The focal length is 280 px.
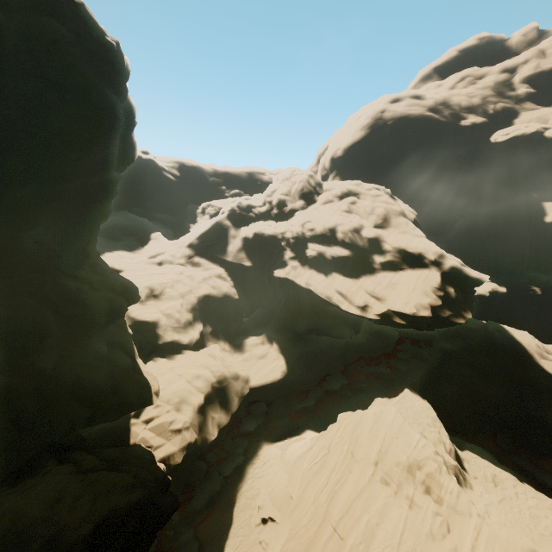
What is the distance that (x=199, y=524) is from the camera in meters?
19.1

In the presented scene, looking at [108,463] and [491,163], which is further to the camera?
[491,163]

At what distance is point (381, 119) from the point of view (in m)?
72.8

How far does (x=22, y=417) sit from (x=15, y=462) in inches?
72.5

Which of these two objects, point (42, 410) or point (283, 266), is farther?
point (283, 266)

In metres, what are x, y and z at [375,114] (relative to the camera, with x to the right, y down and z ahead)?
(26.53, -43.07, 73.50)

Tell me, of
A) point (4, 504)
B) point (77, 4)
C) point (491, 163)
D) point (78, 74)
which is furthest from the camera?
point (491, 163)

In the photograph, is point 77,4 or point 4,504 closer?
point 4,504

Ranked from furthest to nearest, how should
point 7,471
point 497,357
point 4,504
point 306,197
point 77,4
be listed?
point 306,197 → point 497,357 → point 77,4 → point 7,471 → point 4,504

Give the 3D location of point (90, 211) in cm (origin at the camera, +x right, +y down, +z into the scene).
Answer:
(-1137, -393, 1689)

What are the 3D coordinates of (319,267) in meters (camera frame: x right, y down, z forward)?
(5.31, -1.00, 33.62)

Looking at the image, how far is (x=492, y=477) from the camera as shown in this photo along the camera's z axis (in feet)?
59.2

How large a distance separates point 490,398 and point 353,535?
74.8 feet

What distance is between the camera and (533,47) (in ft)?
226

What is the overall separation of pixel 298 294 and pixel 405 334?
27647 mm

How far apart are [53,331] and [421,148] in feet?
257

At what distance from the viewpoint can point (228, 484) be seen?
855 inches

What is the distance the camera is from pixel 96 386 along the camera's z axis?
13938 mm

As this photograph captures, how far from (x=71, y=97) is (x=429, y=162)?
244 ft

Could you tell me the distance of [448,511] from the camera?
14.4 m

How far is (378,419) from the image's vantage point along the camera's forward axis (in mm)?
18812

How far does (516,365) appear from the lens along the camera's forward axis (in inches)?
1135

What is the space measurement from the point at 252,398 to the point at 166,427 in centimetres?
1083
